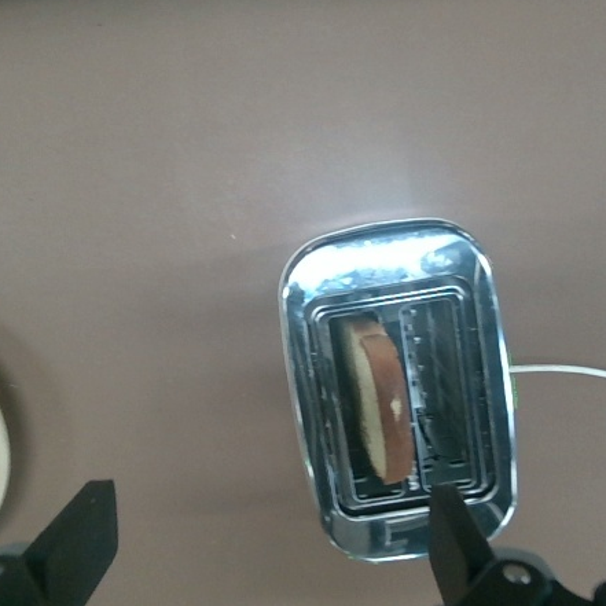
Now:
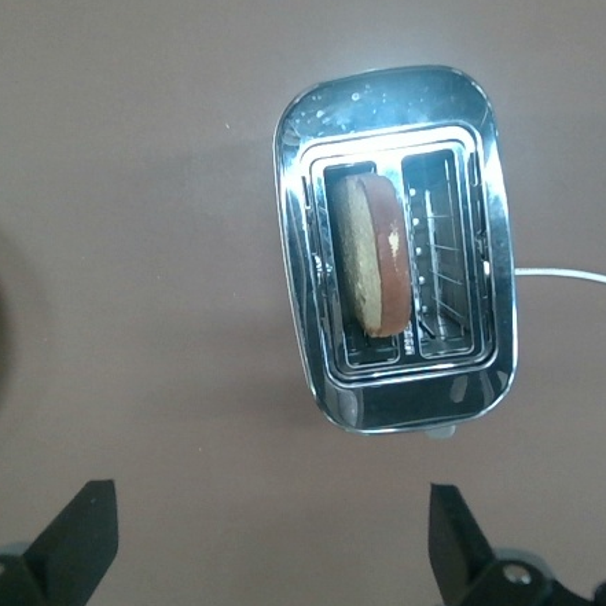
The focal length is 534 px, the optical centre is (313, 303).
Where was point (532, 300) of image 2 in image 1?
[534, 397]
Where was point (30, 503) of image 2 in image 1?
hidden
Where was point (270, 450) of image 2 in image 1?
[281, 543]
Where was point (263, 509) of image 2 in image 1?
[275, 600]
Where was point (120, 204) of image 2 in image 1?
[132, 312]
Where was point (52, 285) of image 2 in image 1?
[68, 389]
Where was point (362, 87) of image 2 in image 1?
[362, 243]
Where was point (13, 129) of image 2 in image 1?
[28, 244]
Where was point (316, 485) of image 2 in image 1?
[327, 576]
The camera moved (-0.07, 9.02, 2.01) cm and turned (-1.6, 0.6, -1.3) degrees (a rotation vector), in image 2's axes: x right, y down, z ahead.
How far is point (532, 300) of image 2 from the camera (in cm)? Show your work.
In image 1: (534, 397)
Lens distortion: small
With the camera's turn undone = (534, 397) rotated by (1.6, -0.6, 1.3) degrees = (524, 386)
Parallax in y = 386 - 300 = 86 px
Pixels from centre = 386 - 303 = 83 px
Depth = (focal length * move down - pixels from centre * move ahead) / parallax = (534 * 9.02 - 83 * 2.01) / 86 = (4816.68 - 166.83) / 86 = 4649.85 / 86 = 54.1 cm
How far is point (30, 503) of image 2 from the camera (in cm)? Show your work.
In image 1: hidden, so can't triangulate
Estimated depth: about 59.3 cm
